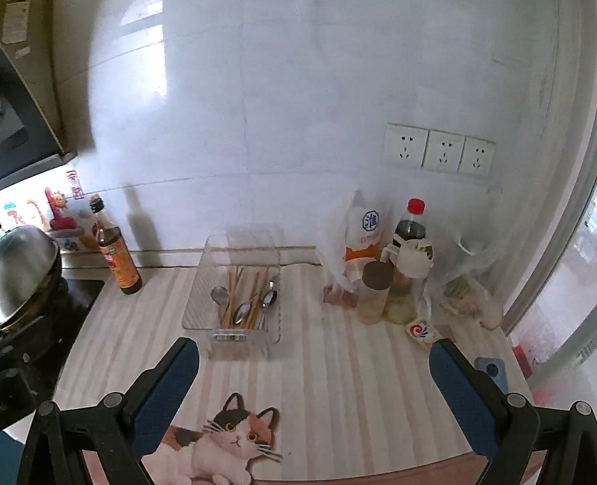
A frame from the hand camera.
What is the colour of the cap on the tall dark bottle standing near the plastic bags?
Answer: The cap of that bottle is red.
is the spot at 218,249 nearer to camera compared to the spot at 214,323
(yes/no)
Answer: No.
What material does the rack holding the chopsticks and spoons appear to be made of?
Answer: The rack appears to be made of clear plastic.
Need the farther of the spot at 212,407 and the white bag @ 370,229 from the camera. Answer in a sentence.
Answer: The white bag @ 370,229 is the more distant one.
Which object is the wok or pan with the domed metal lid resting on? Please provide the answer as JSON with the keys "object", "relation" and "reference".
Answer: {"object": "pan with domed metal lid", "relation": "on", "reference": "black stove"}
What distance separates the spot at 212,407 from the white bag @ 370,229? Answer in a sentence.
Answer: It comes to 17.8 inches.
